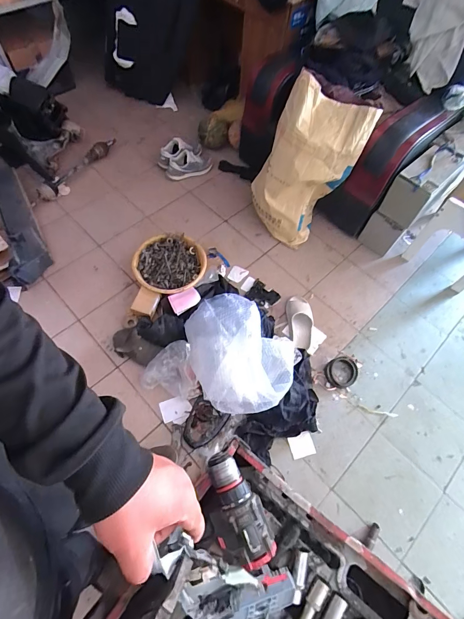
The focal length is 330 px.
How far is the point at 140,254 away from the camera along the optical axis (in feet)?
5.022

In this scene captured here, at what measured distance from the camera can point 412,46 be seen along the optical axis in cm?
152.6

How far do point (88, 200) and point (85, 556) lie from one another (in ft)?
5.166

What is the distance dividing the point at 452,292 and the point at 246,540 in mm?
1669

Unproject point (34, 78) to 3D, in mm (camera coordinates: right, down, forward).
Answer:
(-1195, -1398, 1988)

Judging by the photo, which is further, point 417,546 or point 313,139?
point 313,139

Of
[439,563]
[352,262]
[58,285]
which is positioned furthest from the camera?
[352,262]

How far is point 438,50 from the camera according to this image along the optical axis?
1.483 meters

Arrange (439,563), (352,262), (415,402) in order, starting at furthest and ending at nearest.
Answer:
(352,262), (415,402), (439,563)

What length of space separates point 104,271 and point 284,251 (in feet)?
2.958

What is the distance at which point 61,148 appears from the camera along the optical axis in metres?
1.847

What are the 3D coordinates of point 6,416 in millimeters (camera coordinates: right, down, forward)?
(-184, 88, 269)

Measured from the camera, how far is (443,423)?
1337 millimetres

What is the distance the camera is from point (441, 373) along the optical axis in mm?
1455

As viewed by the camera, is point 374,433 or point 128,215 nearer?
point 374,433

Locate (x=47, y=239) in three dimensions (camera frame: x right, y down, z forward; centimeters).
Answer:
(-88.9, -33.6, 158.7)

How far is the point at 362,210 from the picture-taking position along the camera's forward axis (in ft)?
5.320

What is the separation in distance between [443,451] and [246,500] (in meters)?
1.205

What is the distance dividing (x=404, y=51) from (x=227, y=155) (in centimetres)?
98.9

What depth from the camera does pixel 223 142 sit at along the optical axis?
1977 mm

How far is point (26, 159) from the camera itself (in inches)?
69.57

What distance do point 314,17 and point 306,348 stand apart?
5.520ft
